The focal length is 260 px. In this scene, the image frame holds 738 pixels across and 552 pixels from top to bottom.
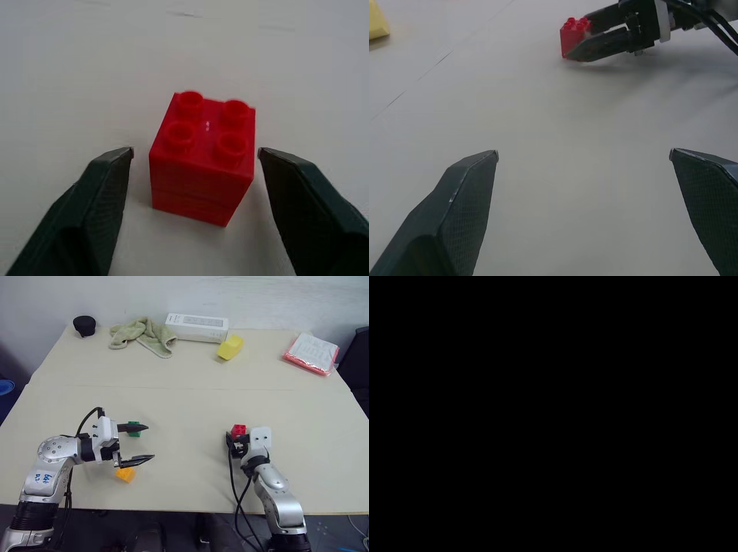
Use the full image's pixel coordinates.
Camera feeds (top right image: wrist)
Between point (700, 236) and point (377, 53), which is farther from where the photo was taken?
point (377, 53)

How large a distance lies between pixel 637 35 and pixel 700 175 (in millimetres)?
196

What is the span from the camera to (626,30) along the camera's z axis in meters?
0.242

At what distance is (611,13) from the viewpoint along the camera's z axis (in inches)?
9.98

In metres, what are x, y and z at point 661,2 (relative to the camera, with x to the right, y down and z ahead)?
(0.095, -0.119, 0.220)

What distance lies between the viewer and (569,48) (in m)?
0.275

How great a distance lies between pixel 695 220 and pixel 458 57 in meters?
0.319

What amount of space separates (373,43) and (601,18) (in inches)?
13.14

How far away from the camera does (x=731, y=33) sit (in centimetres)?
22.9

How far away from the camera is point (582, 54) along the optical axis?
0.870 feet

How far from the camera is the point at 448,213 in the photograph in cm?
6.0

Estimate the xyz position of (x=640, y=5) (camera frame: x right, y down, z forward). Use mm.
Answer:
(79, -120, 227)

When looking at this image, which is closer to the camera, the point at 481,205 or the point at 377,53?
the point at 481,205

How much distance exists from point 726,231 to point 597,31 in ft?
0.793

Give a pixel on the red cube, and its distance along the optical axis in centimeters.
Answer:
(574, 35), 26.5 centimeters

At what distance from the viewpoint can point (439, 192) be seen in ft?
0.216

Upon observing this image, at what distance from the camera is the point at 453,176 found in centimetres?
7.1
